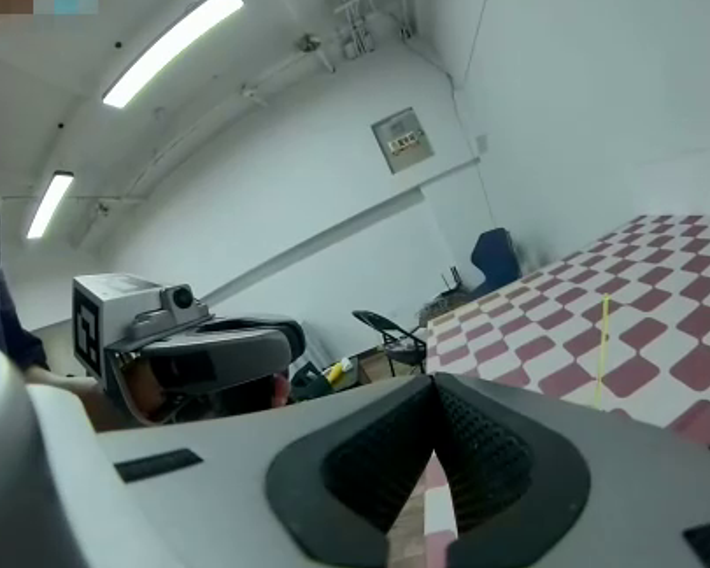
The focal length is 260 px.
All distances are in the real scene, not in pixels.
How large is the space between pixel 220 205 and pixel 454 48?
2.993 metres

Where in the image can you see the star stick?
(603, 342)

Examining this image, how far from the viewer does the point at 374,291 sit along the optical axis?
294.4 cm

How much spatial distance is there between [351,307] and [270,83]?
101.88 inches

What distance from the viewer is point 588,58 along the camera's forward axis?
19.61 inches

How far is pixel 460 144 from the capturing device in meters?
2.232

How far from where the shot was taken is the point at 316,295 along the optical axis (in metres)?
3.121

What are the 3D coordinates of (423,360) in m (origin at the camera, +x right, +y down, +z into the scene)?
(0.399, 0.475, 1.579)

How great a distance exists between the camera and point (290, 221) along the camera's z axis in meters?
2.899

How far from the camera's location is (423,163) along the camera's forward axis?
2384 millimetres

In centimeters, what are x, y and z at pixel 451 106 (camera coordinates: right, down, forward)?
(87.8, -178.1, 214.8)

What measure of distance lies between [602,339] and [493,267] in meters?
1.752

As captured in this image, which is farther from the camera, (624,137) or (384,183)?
(384,183)

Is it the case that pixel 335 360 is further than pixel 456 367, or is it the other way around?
pixel 335 360

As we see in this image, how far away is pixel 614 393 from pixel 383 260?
2.604 m

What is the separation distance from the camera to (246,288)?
3333 mm

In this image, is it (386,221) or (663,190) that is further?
(386,221)

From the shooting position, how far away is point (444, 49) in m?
1.745
